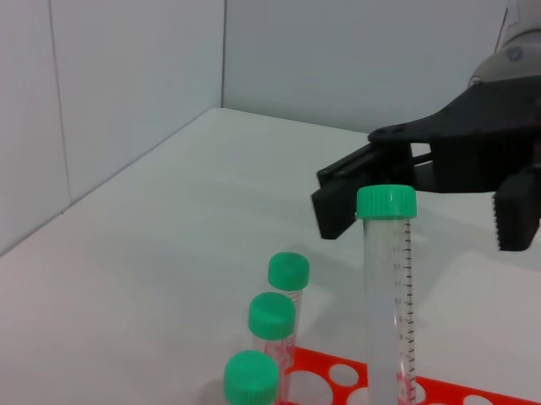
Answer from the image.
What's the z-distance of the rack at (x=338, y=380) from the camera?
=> 28.4 centimeters
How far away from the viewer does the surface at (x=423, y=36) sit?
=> 71.0 centimeters
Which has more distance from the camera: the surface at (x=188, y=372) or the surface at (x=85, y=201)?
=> the surface at (x=85, y=201)
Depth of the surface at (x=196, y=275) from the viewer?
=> 43.7 centimeters
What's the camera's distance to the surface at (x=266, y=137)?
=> 72.4 centimeters
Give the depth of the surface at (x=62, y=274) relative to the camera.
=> 42.4 centimeters
